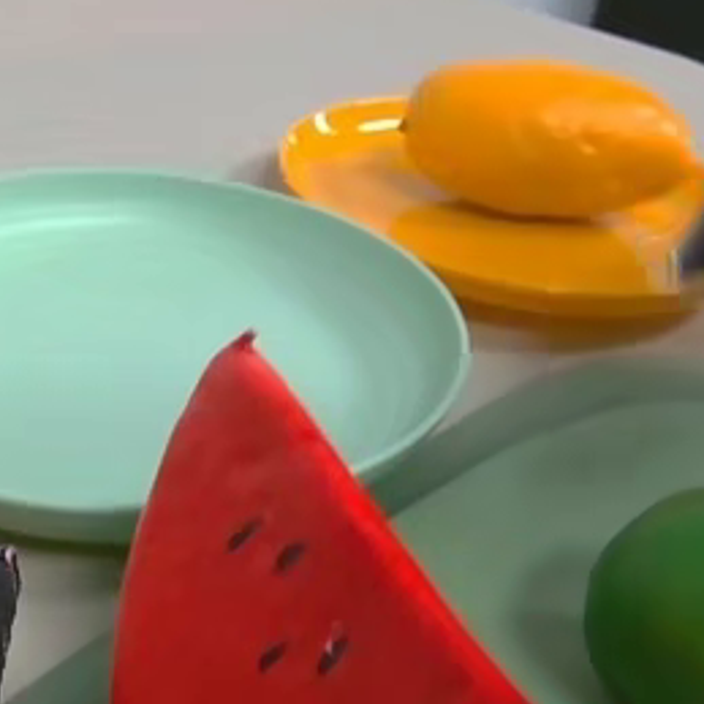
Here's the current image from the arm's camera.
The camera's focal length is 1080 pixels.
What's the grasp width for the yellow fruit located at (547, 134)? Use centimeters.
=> 6.0 centimeters
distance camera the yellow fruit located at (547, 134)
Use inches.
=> 16.0 inches
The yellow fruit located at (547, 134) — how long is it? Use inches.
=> 4.4 inches
